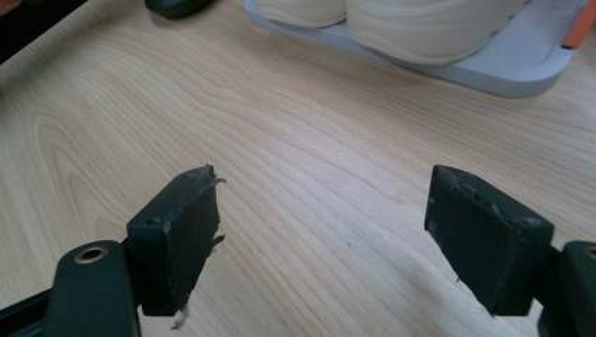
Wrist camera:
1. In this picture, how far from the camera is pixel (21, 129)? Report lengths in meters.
0.286 m
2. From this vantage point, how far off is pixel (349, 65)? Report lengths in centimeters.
21.4 cm
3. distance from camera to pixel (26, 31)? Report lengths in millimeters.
400 mm
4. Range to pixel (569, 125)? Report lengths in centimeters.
15.3 cm
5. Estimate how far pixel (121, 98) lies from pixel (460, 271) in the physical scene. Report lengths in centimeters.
28.6 cm
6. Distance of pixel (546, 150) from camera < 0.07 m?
no
